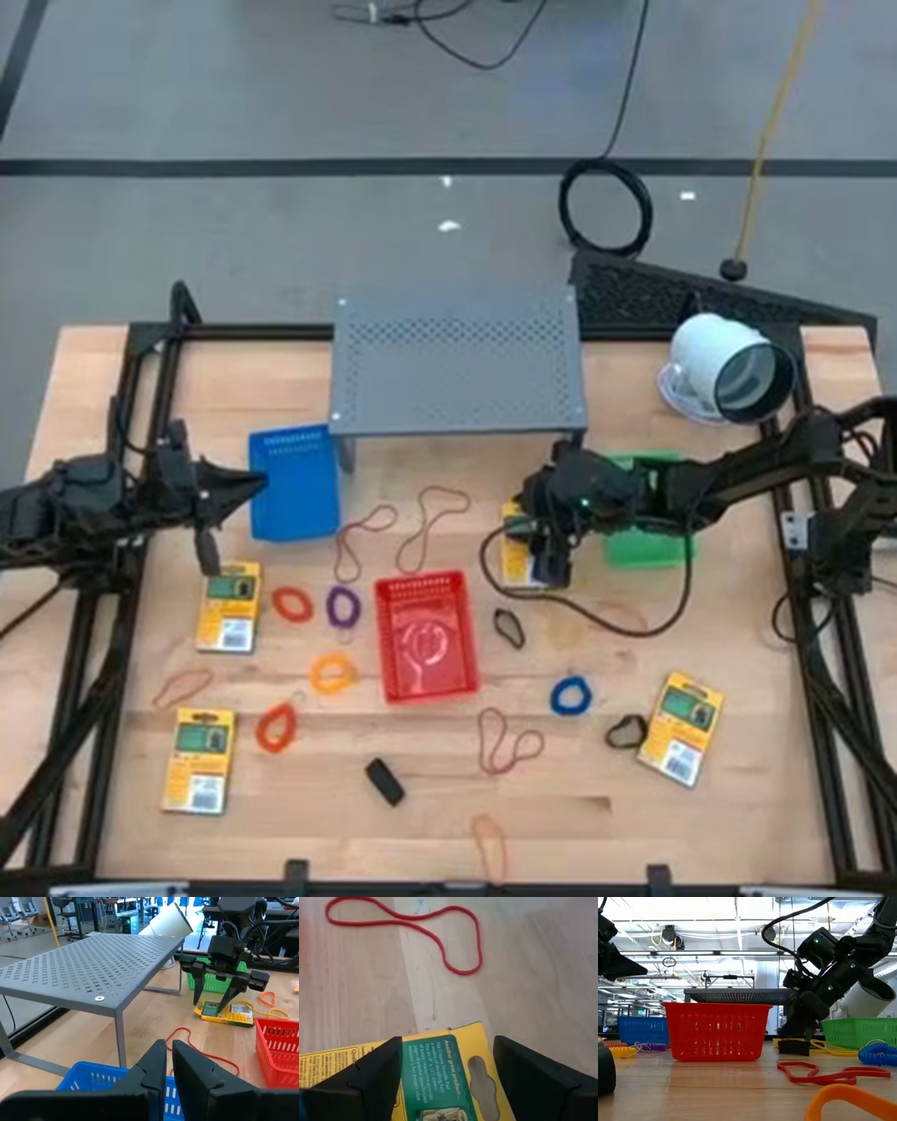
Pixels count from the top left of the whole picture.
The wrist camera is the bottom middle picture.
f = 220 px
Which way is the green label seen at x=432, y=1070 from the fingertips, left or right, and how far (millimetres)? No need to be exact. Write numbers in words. Seven millimetres left.
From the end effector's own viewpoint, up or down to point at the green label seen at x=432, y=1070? Down.
